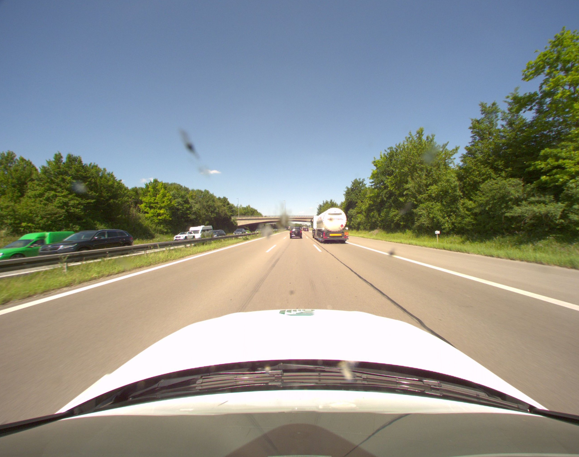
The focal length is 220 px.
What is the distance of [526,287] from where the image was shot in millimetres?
5190

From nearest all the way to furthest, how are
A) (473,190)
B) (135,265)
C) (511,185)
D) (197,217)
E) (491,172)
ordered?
(135,265)
(511,185)
(491,172)
(473,190)
(197,217)

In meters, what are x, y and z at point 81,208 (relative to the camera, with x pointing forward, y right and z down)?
(31.60, -29.48, -2.87)

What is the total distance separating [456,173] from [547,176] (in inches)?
250

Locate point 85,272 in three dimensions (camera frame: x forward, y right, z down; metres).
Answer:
(7.22, -6.62, 1.39)

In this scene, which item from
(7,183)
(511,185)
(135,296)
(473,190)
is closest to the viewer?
(135,296)

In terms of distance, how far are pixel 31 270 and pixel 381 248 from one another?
17.0 m

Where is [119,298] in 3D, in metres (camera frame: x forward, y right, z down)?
(4.96, -3.79, 1.54)

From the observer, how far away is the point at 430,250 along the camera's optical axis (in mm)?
13583

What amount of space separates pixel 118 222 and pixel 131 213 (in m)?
6.53

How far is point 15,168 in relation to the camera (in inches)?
1198

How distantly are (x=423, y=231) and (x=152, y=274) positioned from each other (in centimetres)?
2570

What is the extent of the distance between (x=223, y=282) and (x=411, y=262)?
24.7 ft

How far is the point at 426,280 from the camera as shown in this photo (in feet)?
19.9

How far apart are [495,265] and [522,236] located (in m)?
7.93

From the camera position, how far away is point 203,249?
1504cm

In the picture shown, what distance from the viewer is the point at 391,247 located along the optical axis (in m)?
15.5

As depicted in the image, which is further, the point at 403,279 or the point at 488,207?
the point at 488,207

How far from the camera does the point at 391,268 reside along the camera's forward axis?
7.79m

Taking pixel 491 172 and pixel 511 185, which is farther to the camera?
pixel 491 172

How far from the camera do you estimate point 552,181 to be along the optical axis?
11.9 metres

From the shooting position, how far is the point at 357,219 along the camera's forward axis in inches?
1946

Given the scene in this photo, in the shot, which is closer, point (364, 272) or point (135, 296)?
point (135, 296)
